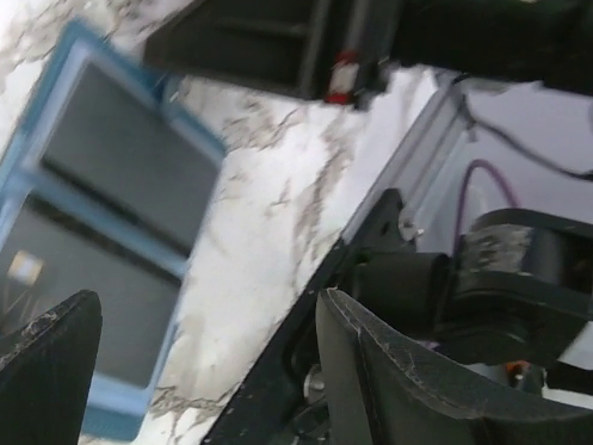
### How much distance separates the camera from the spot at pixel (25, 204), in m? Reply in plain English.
0.189 m or so.

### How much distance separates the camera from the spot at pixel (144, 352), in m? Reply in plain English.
0.230 m or so.

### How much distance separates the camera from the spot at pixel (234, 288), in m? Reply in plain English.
0.287 m or so.

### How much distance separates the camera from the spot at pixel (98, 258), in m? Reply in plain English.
0.212 m or so.

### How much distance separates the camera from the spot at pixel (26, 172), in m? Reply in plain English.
0.190 m or so.

